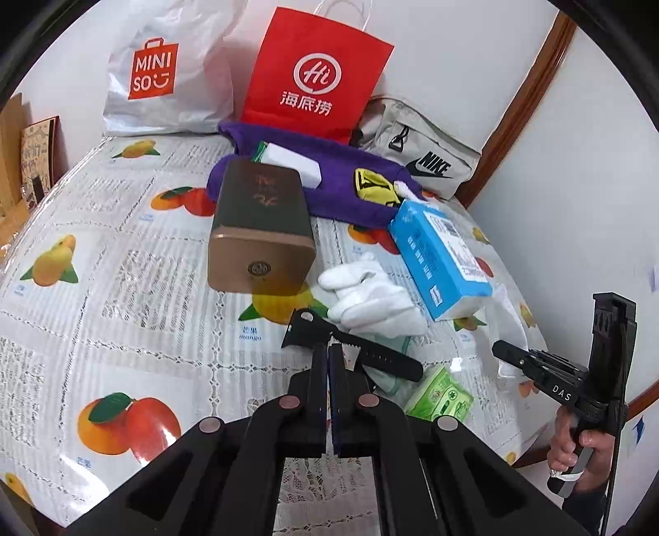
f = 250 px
quick q: the plush purple towel at (342, 186) farther from cam than the point at (322, 432)? yep
quick q: the red paper bag at (317, 70) farther from cam than the point at (486, 105)? nope
quick q: the point at (331, 381) farther from cam than the point at (176, 201)? nope
quick q: the point at (295, 383) farther from cam than the point at (435, 325)? nope
depth of the point at (164, 316) approximately 165 mm
